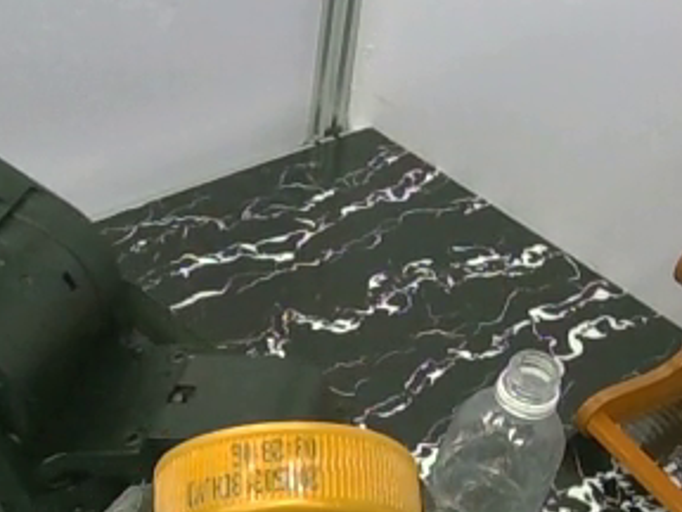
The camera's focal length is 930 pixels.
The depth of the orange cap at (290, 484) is 12 cm.
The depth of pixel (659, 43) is 79 cm.
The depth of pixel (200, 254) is 86 cm.
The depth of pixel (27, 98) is 85 cm.
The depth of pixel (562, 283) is 89 cm.
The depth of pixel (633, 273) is 89 cm.
